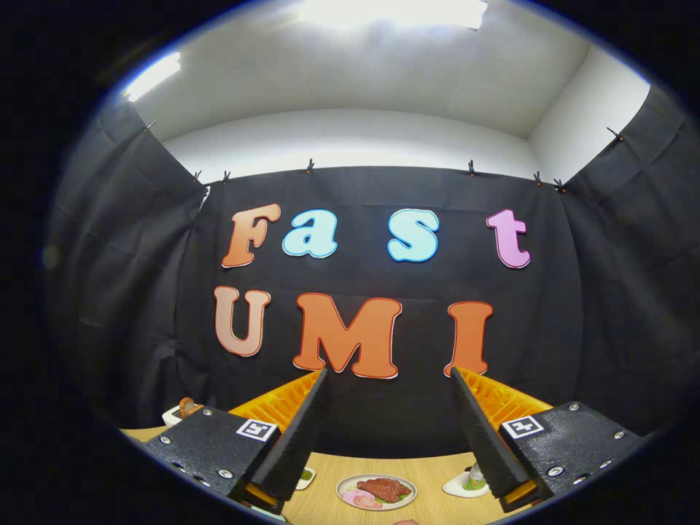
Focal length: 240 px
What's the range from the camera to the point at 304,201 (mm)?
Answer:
980
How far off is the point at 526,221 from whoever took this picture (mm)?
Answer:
770
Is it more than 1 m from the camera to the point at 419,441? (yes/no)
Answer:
No.
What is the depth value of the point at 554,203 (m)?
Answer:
0.740
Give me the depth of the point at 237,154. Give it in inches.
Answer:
58.1
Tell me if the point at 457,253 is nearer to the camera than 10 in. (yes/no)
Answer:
No.
